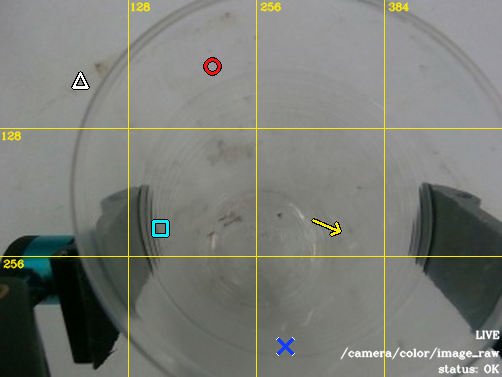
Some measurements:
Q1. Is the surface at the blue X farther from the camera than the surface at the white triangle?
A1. Nope

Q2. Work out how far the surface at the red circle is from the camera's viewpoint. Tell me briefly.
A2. The camera is separated from the surface at the red circle by 16.7 centimetres.

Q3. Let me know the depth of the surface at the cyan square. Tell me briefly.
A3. The z-distance from the camera to the surface at the cyan square is 14.2 centimetres.

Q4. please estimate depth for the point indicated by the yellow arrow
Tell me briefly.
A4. The point indicated by the yellow arrow is at a depth of 14.6 centimetres.

